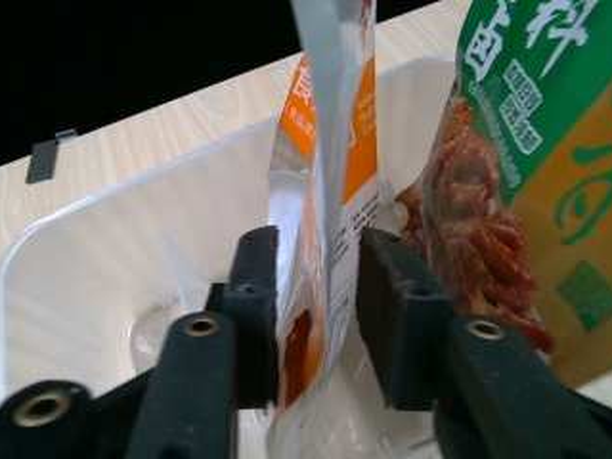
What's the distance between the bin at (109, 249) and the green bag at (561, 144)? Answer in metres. 0.191 meters.
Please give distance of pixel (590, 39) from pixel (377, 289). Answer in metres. 0.086 meters.
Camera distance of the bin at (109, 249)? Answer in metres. 0.202 meters.
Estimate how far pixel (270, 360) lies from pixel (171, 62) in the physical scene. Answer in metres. 0.744 meters.
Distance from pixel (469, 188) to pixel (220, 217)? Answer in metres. 0.122 meters.
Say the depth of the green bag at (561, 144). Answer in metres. 0.118 meters.
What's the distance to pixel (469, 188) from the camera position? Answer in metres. 0.163 meters.
